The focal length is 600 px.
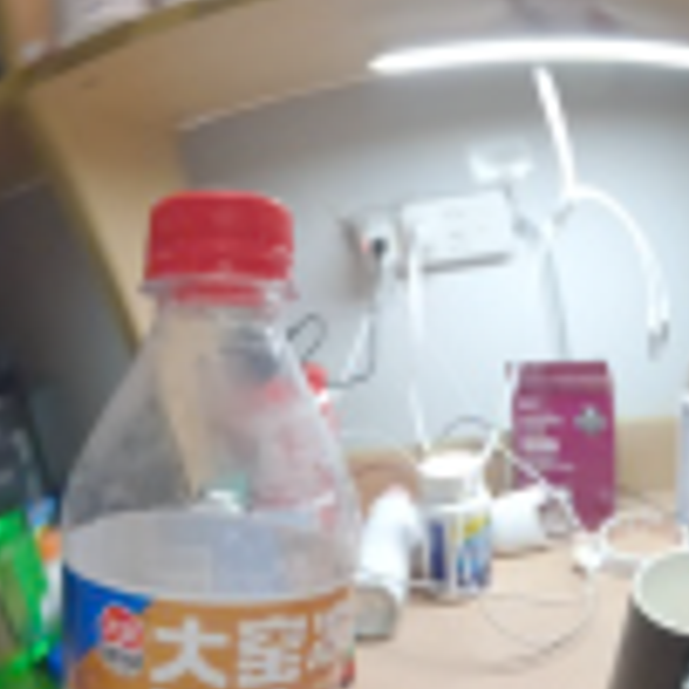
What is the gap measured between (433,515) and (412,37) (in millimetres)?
395

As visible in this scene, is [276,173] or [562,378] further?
[276,173]

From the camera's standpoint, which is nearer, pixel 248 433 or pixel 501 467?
pixel 248 433

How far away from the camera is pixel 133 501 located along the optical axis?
79 millimetres

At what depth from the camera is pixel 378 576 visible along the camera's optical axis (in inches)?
16.80

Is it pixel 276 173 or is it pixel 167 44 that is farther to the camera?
pixel 276 173

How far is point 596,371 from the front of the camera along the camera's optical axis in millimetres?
509

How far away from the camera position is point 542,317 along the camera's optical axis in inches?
28.19

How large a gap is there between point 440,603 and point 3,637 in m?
0.34

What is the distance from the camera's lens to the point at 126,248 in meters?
0.46

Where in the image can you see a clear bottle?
(208, 596)

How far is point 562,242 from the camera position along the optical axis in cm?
69.9

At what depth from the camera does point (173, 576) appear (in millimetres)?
75

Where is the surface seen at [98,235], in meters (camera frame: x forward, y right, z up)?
(0.422, -0.180, 0.089)

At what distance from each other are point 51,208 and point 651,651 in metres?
0.87

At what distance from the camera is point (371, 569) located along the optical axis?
1.432ft

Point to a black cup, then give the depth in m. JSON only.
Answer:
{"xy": [685, 658], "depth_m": 0.230}

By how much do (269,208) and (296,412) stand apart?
0.114 feet

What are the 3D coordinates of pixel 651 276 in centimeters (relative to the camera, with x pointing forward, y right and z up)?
(69.8, 40.7, 10.8)
